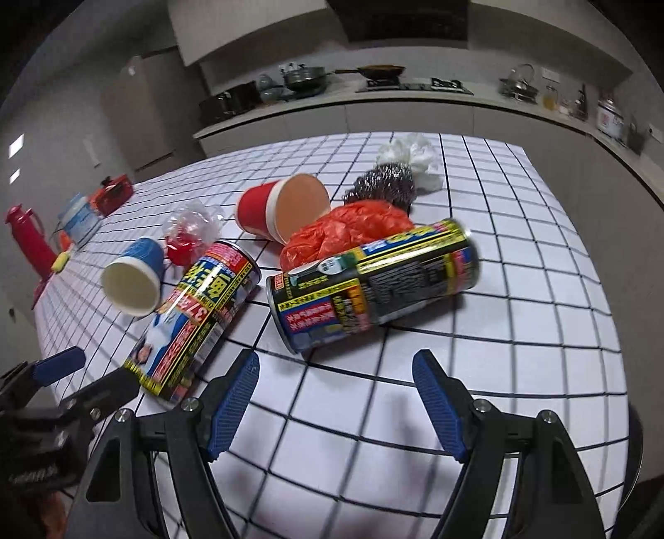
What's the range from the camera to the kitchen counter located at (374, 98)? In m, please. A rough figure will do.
That's 1.19 m.
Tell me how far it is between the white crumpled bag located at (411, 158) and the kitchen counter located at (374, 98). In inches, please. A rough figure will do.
About 54 in apart.
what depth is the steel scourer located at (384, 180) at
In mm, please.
Its depth is about 221 mm.
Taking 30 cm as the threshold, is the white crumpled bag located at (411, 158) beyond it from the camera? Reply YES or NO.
NO.
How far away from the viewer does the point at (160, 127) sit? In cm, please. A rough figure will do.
Somewhere near 147 cm.
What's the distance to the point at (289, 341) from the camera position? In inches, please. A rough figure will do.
Approximately 5 in.
